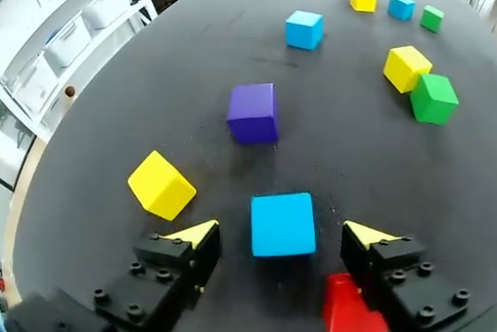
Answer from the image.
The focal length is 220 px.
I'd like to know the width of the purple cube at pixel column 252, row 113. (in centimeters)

About 3.2 centimeters

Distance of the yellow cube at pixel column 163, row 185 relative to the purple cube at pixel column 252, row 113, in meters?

About 0.071 meters

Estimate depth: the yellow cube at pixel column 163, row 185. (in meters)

About 0.113 meters

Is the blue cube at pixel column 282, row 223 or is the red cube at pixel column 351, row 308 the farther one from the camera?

The blue cube

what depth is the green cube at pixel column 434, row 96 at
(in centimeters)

About 13.0 centimeters

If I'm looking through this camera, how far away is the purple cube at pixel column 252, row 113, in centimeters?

About 13.4 centimeters

